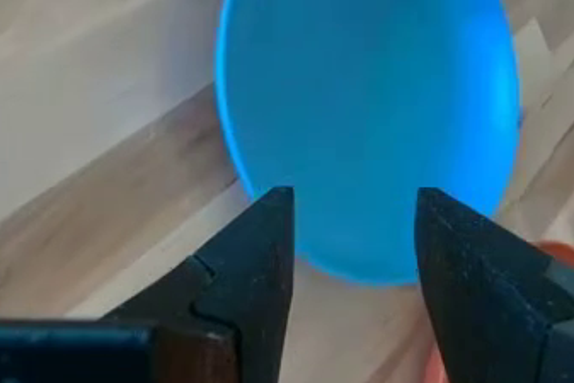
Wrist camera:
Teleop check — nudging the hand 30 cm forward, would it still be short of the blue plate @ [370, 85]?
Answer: no
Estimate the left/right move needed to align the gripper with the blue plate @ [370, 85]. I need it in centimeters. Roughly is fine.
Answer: Roughly 2 cm right for the blue plate @ [370, 85].
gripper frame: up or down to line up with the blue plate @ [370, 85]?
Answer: To aim directly at the blue plate @ [370, 85], the end effector must shift, in its own frame, down.
